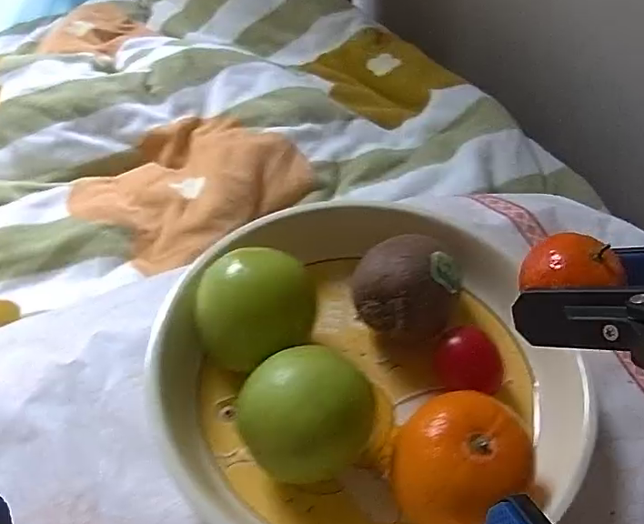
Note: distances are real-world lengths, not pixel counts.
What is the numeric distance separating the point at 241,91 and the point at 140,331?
1.705 feet

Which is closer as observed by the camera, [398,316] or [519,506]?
[519,506]

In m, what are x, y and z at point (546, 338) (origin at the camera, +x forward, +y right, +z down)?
(0.165, 0.071, 0.022)

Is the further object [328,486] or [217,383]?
[217,383]

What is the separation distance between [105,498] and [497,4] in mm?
1025

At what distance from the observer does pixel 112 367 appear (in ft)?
0.846

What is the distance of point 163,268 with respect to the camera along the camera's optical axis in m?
0.552

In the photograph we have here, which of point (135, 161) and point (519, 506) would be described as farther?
point (135, 161)

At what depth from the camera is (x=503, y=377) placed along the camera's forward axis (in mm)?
261

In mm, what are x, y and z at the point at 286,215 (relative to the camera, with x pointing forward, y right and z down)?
(289, -18, -24)

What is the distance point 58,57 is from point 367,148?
47.4cm

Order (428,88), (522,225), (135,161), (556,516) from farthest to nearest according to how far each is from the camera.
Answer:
(428,88) → (135,161) → (522,225) → (556,516)

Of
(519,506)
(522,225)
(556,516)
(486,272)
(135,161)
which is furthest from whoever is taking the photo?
(135,161)

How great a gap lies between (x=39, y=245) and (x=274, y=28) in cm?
57.5

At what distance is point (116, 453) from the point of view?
0.741 ft

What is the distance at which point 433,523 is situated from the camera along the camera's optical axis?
0.613 feet

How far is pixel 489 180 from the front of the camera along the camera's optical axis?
2.013 feet

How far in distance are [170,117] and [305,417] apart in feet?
1.967

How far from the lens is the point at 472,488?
181mm

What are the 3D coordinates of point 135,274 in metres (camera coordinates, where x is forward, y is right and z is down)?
(0.538, -0.185, 0.010)

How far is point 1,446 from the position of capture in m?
0.221

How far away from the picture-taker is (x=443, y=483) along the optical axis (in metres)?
0.183

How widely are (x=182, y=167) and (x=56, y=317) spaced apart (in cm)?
41.7
